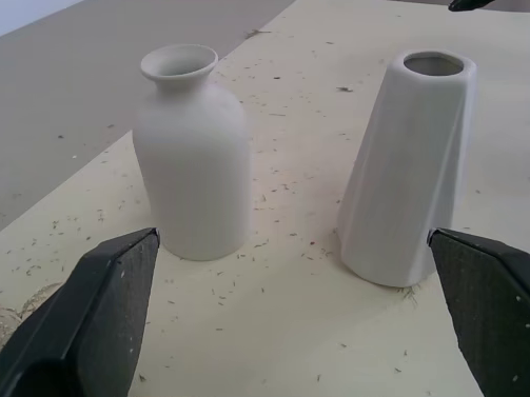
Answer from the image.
> Which half of a mirrored copy of this photo contains the twisted vase at 409,169, right or left?
Left.
> A horizontal scan of the image sees the round bottle vase at 191,152 before the twisted vase at 409,169. At which edge, left or right, does the scan finish?
Right.
